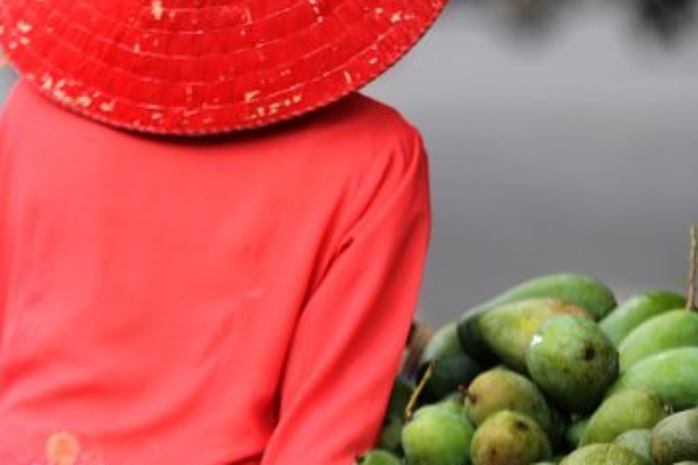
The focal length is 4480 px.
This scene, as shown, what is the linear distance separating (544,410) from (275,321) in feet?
1.90

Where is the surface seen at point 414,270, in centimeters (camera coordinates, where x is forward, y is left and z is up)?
(490, -7, -4)

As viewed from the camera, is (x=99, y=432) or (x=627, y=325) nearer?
(x=99, y=432)

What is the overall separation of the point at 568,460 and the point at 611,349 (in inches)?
18.3

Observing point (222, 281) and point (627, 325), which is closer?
point (222, 281)

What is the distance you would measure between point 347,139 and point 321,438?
0.34 meters

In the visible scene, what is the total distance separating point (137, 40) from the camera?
4.93m

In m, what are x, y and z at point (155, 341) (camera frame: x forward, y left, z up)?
(4.83, 0.21, -0.12)

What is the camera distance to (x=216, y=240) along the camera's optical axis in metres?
4.83

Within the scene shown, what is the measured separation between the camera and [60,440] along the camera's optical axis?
15.7 feet

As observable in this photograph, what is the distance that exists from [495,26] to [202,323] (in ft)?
124

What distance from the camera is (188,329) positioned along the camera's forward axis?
4.83 metres

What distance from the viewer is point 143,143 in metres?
4.92

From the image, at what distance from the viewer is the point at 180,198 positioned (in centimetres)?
487

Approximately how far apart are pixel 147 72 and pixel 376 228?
1.04ft

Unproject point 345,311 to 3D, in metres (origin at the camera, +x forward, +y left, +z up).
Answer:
(4.82, 0.00, -0.09)

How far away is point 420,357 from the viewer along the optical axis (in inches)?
222

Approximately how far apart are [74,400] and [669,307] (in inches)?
44.8

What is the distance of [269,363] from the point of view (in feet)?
15.8

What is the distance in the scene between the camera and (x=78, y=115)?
195 inches
